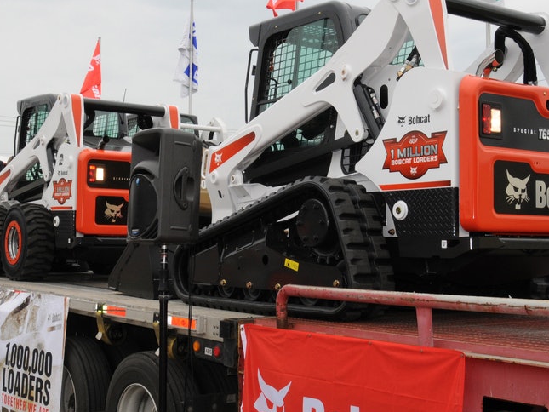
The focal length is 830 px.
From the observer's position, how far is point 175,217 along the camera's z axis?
4916 millimetres

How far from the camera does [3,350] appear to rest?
6866 millimetres

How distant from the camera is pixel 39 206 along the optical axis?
9.86m

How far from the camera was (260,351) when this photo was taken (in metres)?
4.37

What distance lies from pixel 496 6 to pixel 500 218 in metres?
1.48

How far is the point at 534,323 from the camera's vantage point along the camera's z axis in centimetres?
496

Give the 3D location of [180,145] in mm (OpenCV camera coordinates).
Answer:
(-559, -363, 4953)

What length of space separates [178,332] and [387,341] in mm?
1672

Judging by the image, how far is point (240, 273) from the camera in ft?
18.8

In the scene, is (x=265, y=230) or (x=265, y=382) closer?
(x=265, y=382)

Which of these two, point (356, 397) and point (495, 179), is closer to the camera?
point (356, 397)

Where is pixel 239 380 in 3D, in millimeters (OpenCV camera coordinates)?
(-188, 934, 4507)

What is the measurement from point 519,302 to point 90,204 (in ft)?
22.9

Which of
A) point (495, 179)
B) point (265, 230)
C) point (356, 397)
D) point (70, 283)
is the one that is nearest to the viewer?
point (356, 397)

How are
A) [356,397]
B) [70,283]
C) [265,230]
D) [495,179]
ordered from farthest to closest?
[70,283] → [265,230] → [495,179] → [356,397]

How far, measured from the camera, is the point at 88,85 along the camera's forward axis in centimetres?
1970

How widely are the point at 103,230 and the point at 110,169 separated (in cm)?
71

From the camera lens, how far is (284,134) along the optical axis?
19.7 feet

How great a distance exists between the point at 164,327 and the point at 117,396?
54.4 inches

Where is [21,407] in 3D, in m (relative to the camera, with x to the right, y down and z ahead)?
(-1.99, 1.59, 6.57)

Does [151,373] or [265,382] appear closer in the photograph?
[265,382]

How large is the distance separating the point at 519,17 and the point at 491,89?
1.05m

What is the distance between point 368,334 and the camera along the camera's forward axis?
159 inches
